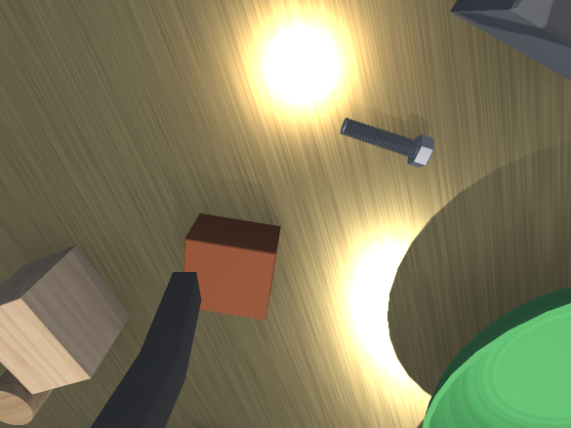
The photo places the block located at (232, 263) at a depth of 7.2 in.
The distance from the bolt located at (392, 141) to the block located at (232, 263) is 3.6 in.
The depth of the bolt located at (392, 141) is 6.7 in.
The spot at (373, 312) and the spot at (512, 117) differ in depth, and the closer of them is the spot at (512, 117).
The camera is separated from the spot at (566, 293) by 6.5 in.
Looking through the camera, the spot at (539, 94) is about 6.5 in away.
